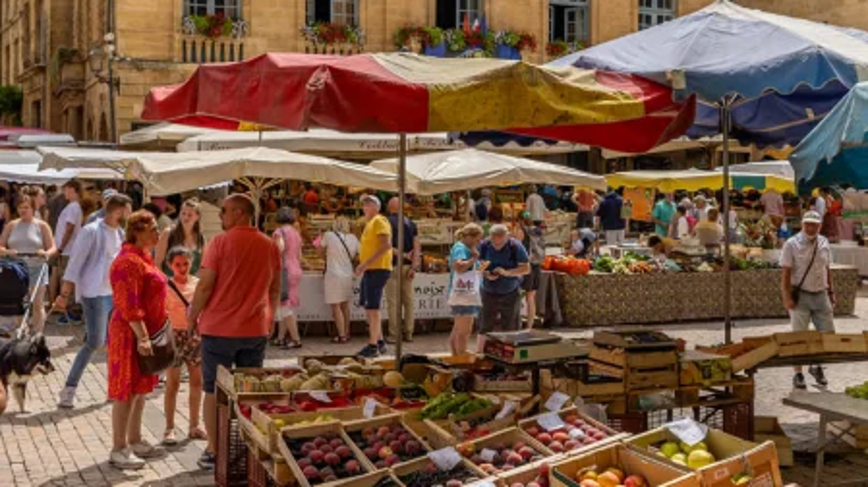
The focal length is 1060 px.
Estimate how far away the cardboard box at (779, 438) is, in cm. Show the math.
Opposite edges: (756, 414), (790, 467)
Physical span: about 46.4 cm
Apparent span = sqrt((790 - 756)^2 + (467 - 414)^2) = 63 px
Depth = focal length * physical span / apparent span = 1060 * 46.4 / 63 = 780.7 cm
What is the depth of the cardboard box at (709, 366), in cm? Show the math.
Opposite edges: (680, 368), (732, 368)
Physical span: about 34.5 cm
Apparent span = 732 - 680 = 52 px
Depth = focal length * physical span / apparent span = 1060 * 34.5 / 52 = 703.3 cm
